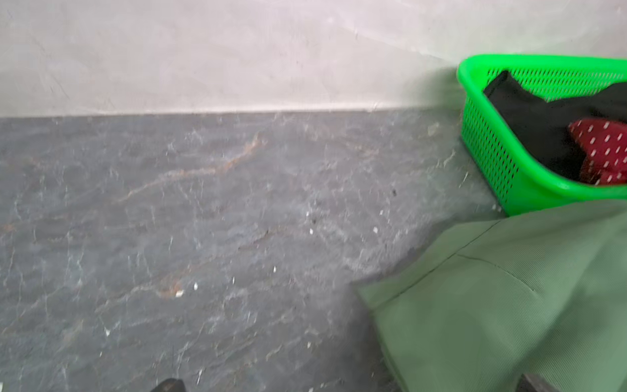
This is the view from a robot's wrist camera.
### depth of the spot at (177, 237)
about 36.2 centimeters

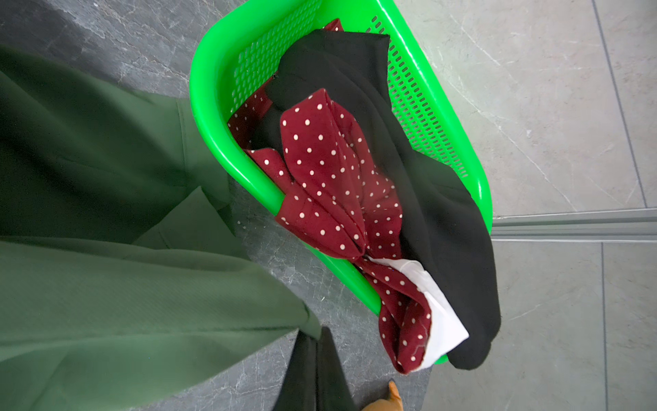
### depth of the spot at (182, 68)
about 22.4 centimeters

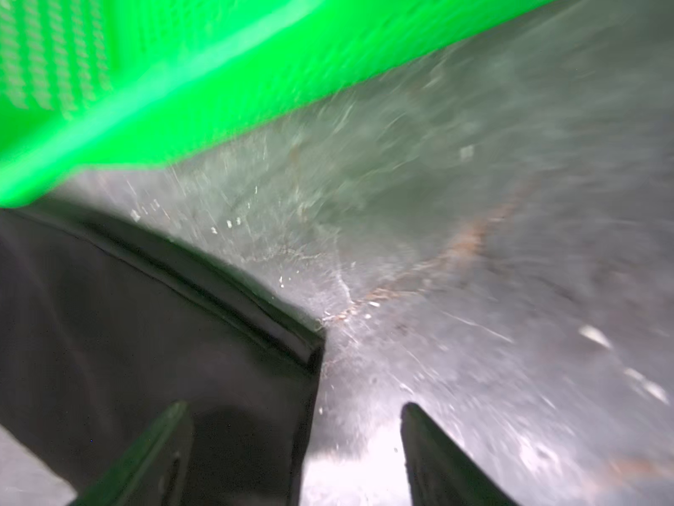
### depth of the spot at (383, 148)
about 15.0 centimeters

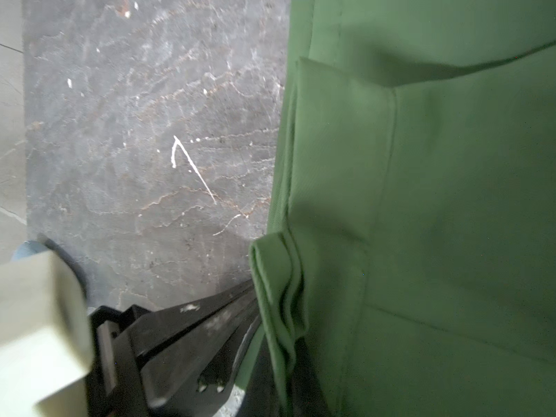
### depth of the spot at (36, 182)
about 35.6 centimeters

